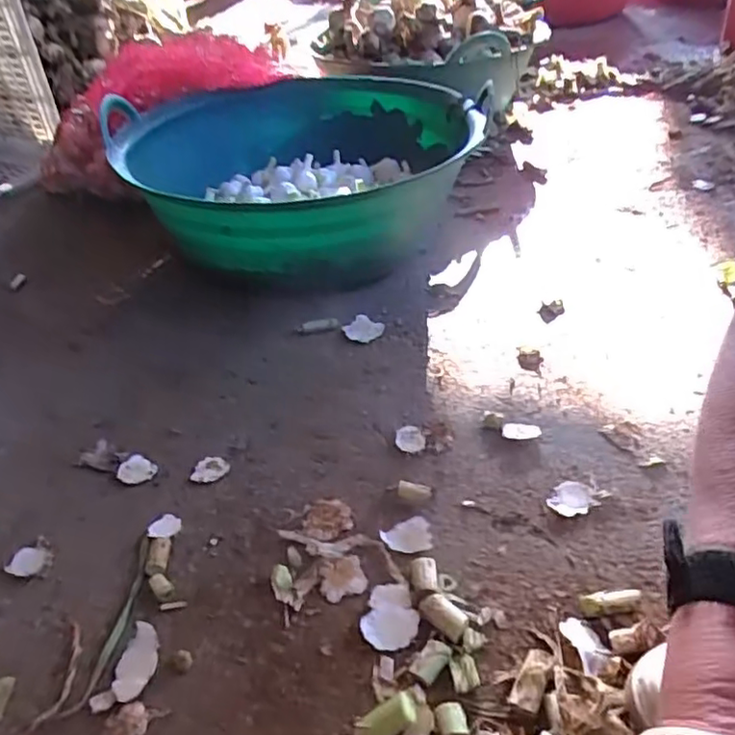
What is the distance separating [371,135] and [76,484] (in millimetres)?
824

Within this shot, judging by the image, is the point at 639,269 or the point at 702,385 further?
the point at 639,269

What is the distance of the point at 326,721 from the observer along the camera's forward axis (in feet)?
1.437

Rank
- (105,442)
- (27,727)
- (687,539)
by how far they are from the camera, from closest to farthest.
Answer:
(687,539)
(27,727)
(105,442)

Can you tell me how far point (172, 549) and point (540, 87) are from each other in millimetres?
1397

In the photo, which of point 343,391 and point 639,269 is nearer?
point 343,391

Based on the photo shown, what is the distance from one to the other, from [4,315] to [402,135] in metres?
0.703

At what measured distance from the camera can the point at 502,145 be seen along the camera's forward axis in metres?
1.329

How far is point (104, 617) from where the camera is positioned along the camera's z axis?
511mm

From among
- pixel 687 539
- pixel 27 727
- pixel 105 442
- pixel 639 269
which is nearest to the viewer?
pixel 687 539

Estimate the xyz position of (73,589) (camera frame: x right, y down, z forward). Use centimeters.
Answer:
(-24.9, 18.8, 53.2)

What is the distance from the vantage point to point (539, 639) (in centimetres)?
47.6

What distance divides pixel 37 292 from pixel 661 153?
3.780 feet

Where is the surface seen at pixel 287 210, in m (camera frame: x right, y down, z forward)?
(-0.093, -0.181, 0.725)

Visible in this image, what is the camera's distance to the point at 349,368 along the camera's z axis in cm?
75.3

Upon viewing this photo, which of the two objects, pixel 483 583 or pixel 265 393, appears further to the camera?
pixel 265 393

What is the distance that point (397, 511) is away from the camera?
582 mm

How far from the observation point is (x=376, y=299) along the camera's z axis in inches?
35.52

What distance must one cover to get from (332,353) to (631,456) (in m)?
0.360

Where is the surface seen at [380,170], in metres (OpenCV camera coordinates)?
(0.023, -0.344, 1.098)

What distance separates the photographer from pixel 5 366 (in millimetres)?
802

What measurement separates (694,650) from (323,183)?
3.101ft

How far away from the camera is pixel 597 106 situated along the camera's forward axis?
144.8 centimetres
